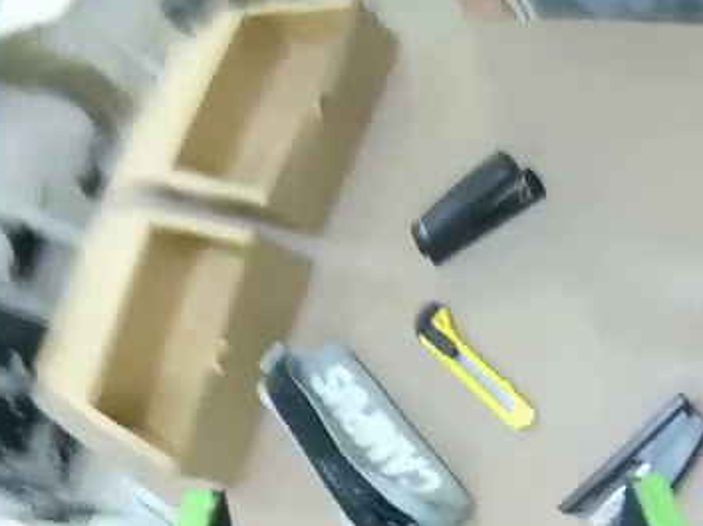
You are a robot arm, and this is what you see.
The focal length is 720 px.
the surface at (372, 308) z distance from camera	666 mm
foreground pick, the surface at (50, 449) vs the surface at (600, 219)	The surface at (600, 219)
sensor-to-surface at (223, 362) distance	660 mm
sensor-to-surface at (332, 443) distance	541 mm
